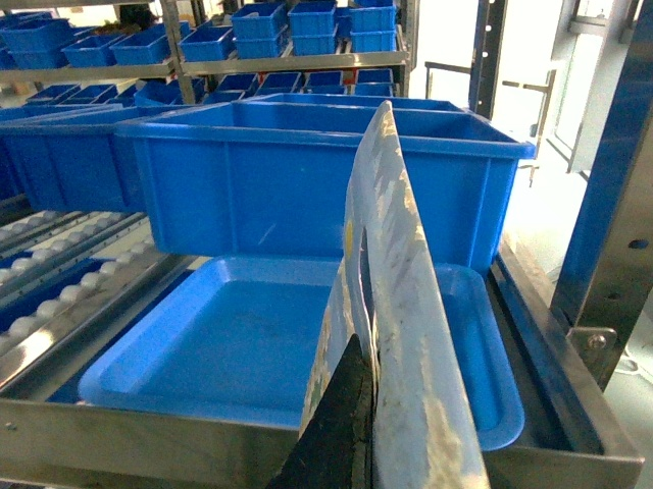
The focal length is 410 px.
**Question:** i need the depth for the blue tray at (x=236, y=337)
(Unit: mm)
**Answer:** Around 401 millimetres.

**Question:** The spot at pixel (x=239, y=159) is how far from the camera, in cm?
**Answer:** Close to 45.5 centimetres.

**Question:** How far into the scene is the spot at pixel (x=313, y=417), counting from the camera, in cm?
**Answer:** It's roughly 7.0 centimetres from the lens.

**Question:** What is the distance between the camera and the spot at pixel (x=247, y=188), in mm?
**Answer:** Roughly 470 millimetres from the viewpoint.

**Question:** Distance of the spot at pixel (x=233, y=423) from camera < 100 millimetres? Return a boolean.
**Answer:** False

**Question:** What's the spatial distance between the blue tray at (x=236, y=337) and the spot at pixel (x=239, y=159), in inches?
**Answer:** That's roughly 7.7 inches.

